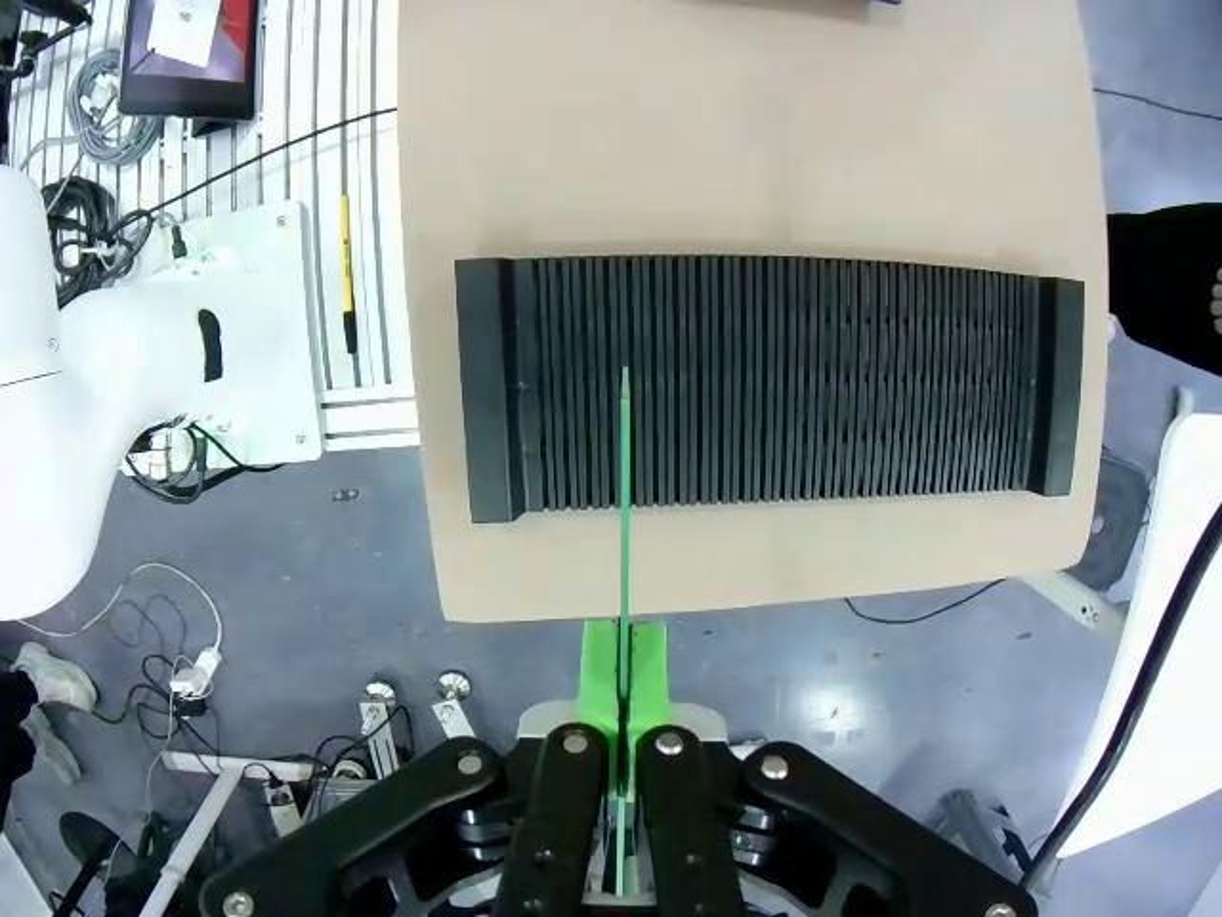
1. To pick up the long black ribbed rack, how wide is it across?
Around 17.6 centimetres across.
